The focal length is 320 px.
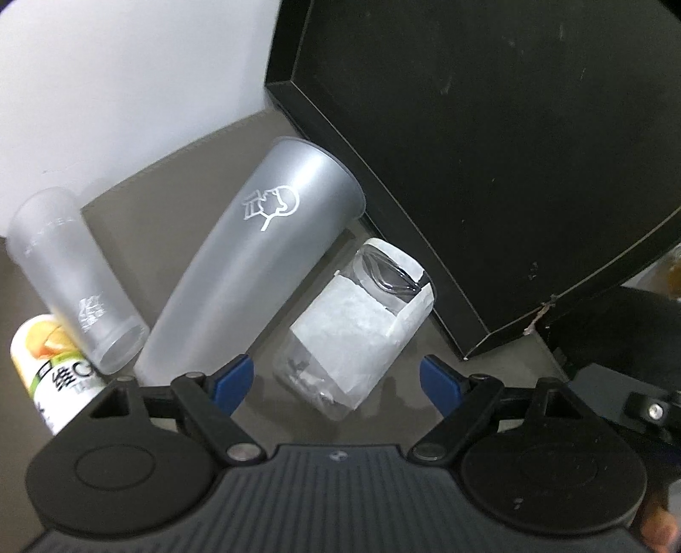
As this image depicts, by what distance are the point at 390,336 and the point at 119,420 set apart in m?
0.139

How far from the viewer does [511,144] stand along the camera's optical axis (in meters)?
0.160

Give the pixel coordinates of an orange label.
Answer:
[51, 365]

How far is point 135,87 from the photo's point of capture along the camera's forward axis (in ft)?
0.696

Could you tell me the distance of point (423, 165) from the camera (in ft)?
0.741

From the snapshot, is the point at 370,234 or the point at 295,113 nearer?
the point at 370,234

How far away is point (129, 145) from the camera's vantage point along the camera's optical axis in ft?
0.858

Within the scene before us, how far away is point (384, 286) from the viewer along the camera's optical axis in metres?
0.180

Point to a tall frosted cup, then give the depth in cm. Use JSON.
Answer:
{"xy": [255, 264], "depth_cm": 18.5}

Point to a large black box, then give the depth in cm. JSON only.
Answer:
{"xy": [489, 149], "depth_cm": 17.4}

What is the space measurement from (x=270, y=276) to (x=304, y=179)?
6.3 centimetres

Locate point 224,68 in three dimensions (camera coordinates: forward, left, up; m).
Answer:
(0.254, 0.117, 0.224)

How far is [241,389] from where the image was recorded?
0.121 metres

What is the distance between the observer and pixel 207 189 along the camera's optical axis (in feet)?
0.890

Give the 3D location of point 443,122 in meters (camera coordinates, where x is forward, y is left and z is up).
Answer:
(0.193, -0.074, 0.115)

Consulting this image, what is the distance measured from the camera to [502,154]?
16.8 cm

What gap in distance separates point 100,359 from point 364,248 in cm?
19.5

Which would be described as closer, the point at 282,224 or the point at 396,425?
the point at 282,224

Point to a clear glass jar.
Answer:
[353,327]

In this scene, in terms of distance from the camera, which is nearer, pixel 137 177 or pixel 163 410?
pixel 163 410

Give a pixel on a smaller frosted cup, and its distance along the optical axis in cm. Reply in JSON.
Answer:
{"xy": [72, 277], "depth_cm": 17.2}

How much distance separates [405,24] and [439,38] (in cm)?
3.5
